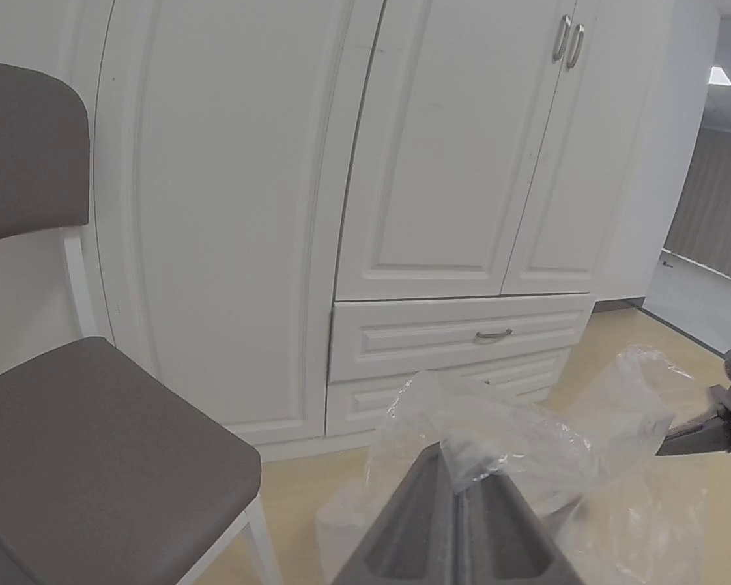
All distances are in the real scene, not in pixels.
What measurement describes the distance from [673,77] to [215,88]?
236.5cm

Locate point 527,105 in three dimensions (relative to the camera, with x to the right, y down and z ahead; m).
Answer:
(0.309, -0.381, 0.564)

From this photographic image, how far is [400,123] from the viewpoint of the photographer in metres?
0.529

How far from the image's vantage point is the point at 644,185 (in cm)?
151.3

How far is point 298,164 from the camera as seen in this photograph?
1.706ft

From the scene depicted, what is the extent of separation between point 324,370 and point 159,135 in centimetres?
51.5

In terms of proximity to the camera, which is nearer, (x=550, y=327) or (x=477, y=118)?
(x=477, y=118)

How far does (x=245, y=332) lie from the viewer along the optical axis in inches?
24.54

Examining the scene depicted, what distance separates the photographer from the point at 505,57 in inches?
19.99

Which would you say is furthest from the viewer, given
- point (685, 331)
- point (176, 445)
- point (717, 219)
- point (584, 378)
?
point (717, 219)

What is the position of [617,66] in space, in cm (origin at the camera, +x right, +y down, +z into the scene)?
(57.9, -55.9, 55.8)

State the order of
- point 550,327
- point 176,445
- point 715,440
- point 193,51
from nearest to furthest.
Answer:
1. point 715,440
2. point 176,445
3. point 193,51
4. point 550,327

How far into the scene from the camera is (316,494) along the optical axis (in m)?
0.733

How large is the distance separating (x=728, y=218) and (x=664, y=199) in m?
4.683

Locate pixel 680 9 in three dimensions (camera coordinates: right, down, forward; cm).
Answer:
(172.4, -170.5, 99.9)

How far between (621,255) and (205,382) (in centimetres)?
220.0

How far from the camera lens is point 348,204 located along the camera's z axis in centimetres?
57.1

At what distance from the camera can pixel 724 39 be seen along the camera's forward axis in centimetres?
158.3

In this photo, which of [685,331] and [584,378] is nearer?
[584,378]

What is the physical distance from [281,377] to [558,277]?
724mm

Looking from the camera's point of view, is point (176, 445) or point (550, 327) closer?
point (176, 445)

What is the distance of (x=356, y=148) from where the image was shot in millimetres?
532

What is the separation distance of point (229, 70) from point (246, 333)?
431 mm
